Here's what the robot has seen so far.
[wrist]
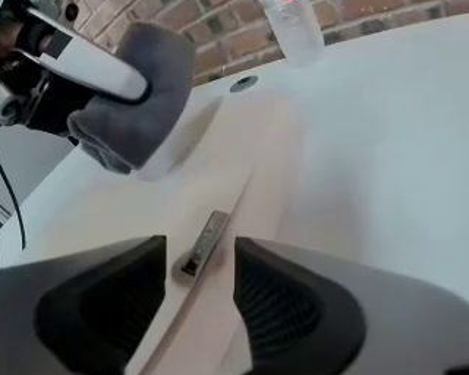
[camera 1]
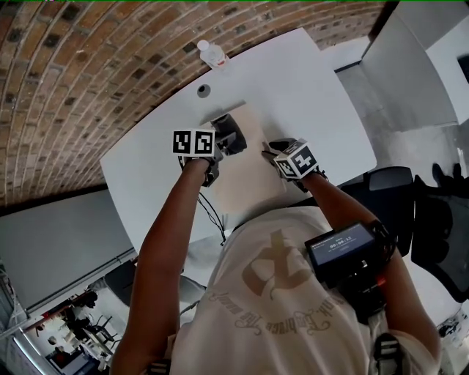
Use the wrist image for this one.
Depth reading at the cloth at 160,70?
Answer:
5.4 inches
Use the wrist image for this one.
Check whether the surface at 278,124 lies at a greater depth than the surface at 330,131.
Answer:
yes
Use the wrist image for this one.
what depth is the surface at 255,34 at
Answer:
14.6 inches
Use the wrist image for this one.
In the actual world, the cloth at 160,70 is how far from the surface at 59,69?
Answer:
2.8 inches
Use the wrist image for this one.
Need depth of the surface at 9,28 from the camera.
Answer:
3.1 inches
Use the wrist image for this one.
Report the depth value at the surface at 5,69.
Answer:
3.9 inches
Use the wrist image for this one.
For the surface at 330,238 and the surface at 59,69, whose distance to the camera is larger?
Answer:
the surface at 330,238
